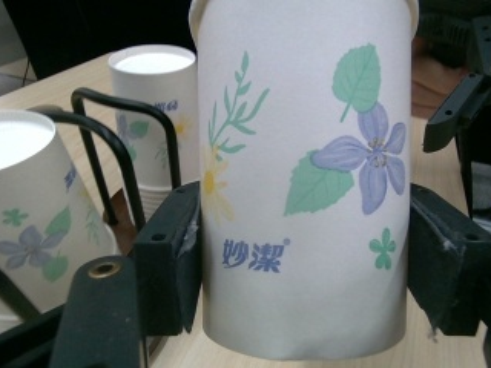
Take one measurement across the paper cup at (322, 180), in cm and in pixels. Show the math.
Real size ≈ 5.0 cm
Edges: (201, 180), (408, 180)
Apparent size = 408 − 201 = 207 px
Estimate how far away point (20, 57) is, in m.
1.565
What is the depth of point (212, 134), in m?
0.078
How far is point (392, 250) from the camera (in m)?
0.078
